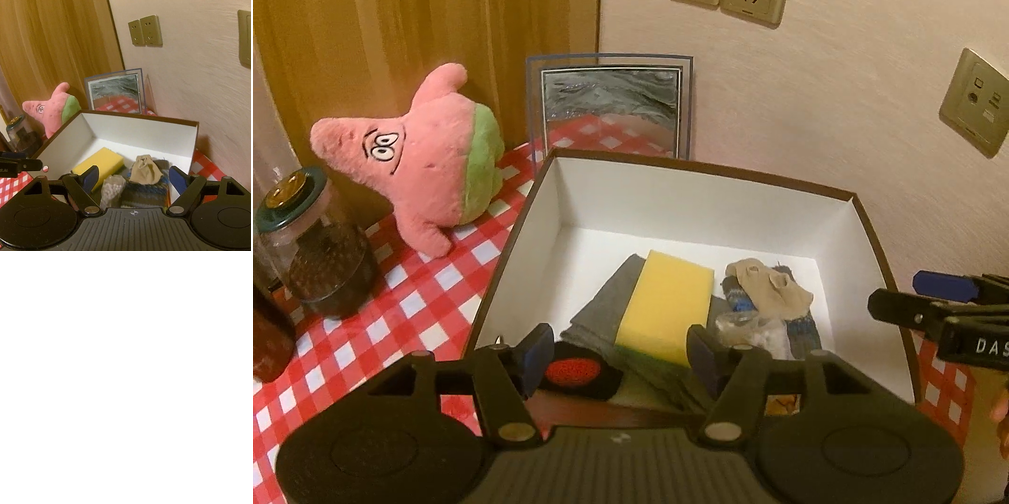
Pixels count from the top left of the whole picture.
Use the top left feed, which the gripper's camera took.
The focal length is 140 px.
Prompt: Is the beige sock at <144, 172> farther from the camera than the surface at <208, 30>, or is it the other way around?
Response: The beige sock at <144, 172>.

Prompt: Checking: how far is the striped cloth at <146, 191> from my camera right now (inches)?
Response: 10.3 inches.

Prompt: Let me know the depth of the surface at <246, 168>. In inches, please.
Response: 7.9 inches.

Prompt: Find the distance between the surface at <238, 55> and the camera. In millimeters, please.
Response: 151 millimeters.

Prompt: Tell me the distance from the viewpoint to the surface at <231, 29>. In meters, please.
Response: 0.137 meters.

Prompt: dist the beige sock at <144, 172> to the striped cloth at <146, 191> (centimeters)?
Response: 4.0 centimeters.

